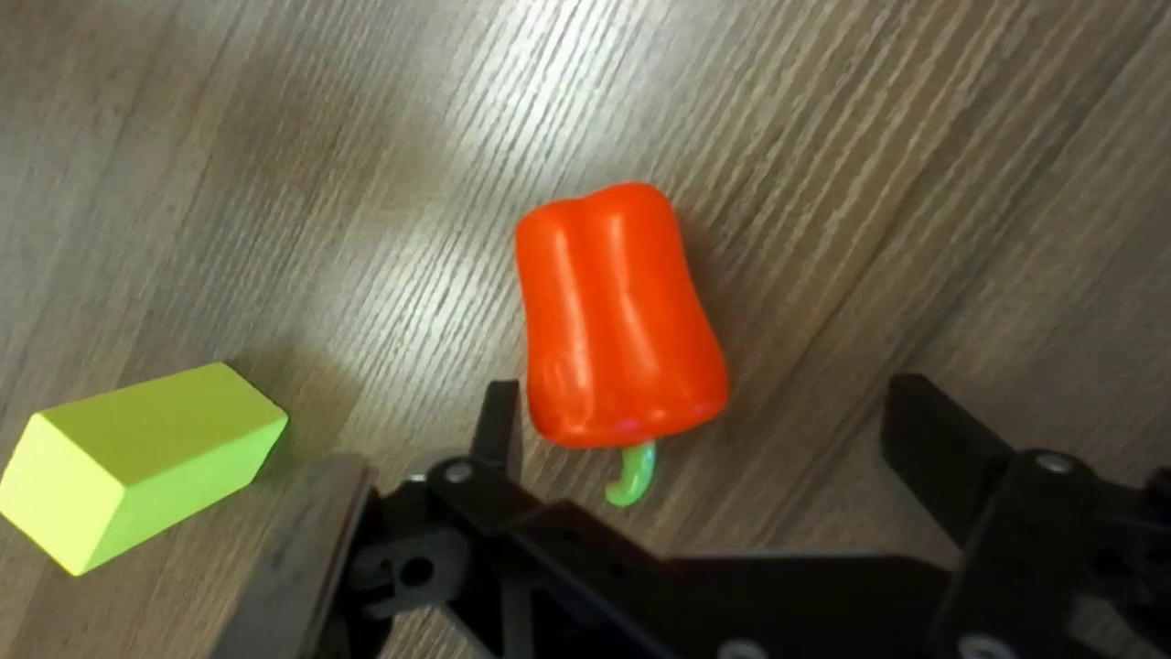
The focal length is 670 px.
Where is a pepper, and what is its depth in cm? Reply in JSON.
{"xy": [622, 321], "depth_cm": 14.8}
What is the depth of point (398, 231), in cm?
19.3
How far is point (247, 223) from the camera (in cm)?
20.3
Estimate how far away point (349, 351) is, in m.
0.203
